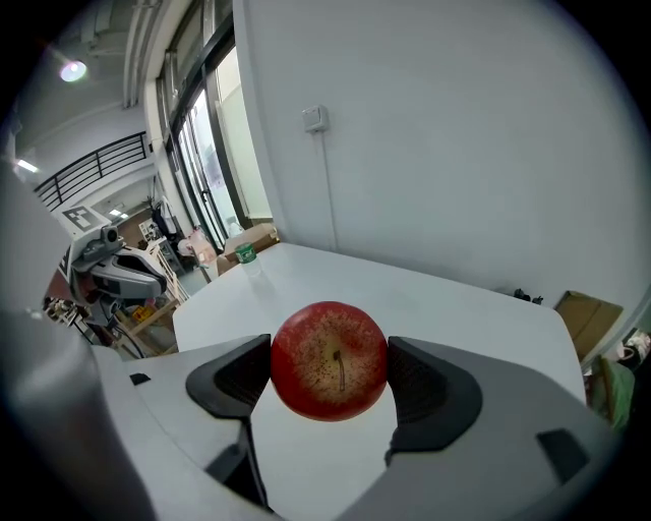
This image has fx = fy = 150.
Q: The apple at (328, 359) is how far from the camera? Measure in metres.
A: 0.070 metres
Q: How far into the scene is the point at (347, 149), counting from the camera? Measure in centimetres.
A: 44.6 centimetres
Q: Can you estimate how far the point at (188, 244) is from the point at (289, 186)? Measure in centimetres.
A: 268.4 centimetres
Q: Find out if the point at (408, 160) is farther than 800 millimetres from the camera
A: no
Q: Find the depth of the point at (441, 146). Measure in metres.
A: 0.297 metres
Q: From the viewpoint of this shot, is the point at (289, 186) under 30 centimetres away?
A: no
